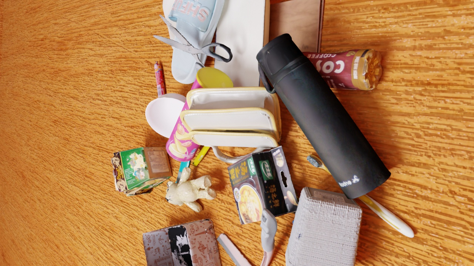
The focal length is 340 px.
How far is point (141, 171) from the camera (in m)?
0.788
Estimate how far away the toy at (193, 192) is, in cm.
73.9
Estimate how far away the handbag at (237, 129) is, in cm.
60.7
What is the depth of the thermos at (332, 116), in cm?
49.4
